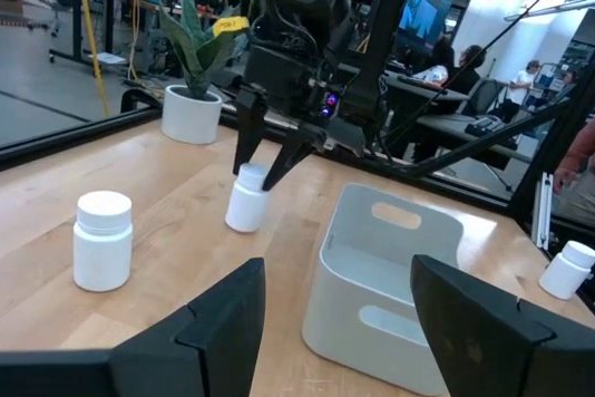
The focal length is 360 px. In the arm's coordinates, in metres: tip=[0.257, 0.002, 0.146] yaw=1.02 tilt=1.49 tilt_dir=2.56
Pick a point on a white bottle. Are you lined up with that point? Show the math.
White bottle: at (103, 226)
Where the gripper would land if it went straight down: below the picture
Error right in the picture ≈ -0.132 m
Error up in the picture ≈ 0.139 m
Picture right, in the arm's axes = (cos(yaw), sin(yaw)) = (cos(1.02), sin(1.02)) = (0.523, 0.852)
Picture up, in the arm's axes = (-sin(yaw), cos(yaw)) = (-0.852, 0.523)
Move = error right * picture right + error up * picture up = -0.132 * (0.523, 0.852) + 0.139 * (-0.852, 0.523) = (-0.187, -0.040) m
Target = tip + move = (0.257, 0.002) + (-0.187, -0.040) = (0.070, -0.038) m
Distance to move = sqrt((-0.187)^2 + (-0.040)^2) = 0.191 m
Lined up (within 0.02 m)? 0.191 >= 0.02, so no
